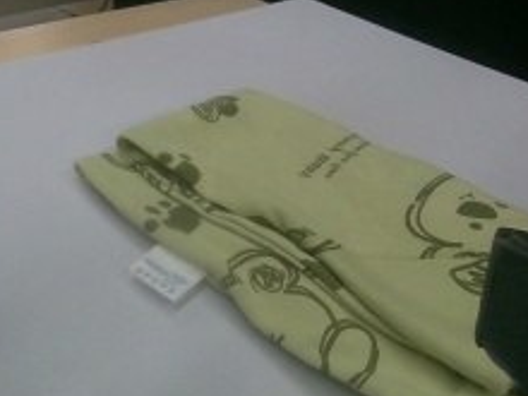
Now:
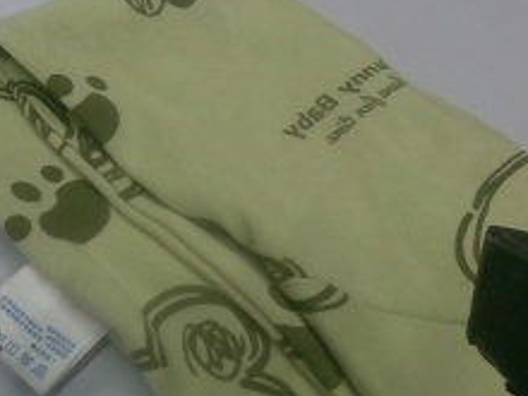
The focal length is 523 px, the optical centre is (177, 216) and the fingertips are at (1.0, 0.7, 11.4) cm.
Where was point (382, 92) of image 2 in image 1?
[356, 149]
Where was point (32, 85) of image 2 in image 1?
[148, 160]
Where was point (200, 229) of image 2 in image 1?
[253, 222]
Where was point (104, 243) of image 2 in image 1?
[200, 233]
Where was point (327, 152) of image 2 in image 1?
[325, 182]
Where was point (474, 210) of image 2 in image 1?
[416, 202]
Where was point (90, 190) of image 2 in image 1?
[187, 210]
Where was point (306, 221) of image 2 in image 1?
[315, 214]
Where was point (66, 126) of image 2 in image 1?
[169, 180]
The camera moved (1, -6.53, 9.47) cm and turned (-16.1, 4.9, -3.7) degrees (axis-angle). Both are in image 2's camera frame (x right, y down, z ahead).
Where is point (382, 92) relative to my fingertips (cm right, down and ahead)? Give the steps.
In image 1: (356, 149)
Lens distortion: small
Corrected for the turn = (356, 149) rotated by (16.1, -4.9, 3.7) degrees = (328, 5)
Parallax in y = 5 - 92 = -87 px
Pixels from centre = 5 - 216 = -211 px
Depth = (focal length * move down - pixels from centre * move ahead) / parallax = (523 * (-6.53) - (-211) * 9.47) / (-87) = (-3415.19 - (-1998.17)) / (-87) = -1417.02 / (-87) = 16.3 cm
Right of the camera = (x - centre x) * depth / focal length = (382 - 177) * 16.3 / 523 = 6.4 cm
Down from the camera = (y - centre y) * depth / focal length = (92 - 216) * 16.3 / 523 = -3.9 cm
Offset = (right, down, depth) - fingertips = (6.4, -3.9, 16.3) - (1.0, 0.7, 11.4) = (5.4, -4.6, 4.9) cm
Between the fingers? no
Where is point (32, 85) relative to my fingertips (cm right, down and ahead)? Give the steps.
In image 1: (148, 160)
Lens distortion: small
Corrected for the turn = (148, 160) rotated by (16.1, -4.9, 3.7) degrees = (108, -2)
Parallax in y = -2 - 85 = -87 px
Pixels from centre = -2 - 216 = -218 px
Depth = (focal length * move down - pixels from centre * move ahead) / parallax = (523 * (-6.53) - (-218) * 9.47) / (-87) = (-3415.19 - (-2064.46)) / (-87) = -1350.73 / (-87) = 15.5 cm
Right of the camera = (x - centre x) * depth / focal length = (32 - 177) * 15.5 / 523 = -4.3 cm
Down from the camera = (y - centre y) * depth / focal length = (85 - 216) * 15.5 / 523 = -3.9 cm
Offset = (right, down, depth) - fingertips = (-4.3, -3.9, 15.5) - (1.0, 0.7, 11.4) = (-5.3, -4.6, 4.1) cm
Between the fingers? no
